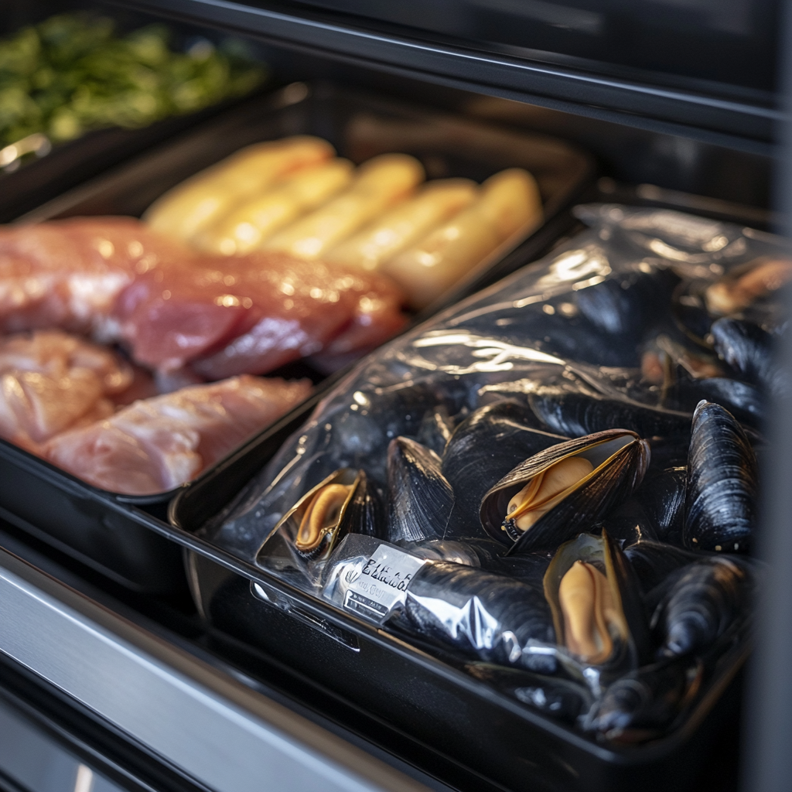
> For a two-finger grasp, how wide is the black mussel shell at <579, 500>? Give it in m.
Just about 0.030 m.
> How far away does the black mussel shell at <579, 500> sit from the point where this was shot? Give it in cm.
About 43.9 cm.
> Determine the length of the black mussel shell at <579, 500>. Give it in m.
Maybe 0.061 m.
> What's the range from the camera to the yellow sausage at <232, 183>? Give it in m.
It's about 0.801 m away.
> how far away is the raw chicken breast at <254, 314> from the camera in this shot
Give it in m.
Roughly 0.632 m from the viewpoint.
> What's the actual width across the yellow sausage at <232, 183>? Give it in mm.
I'd put it at 26 mm.
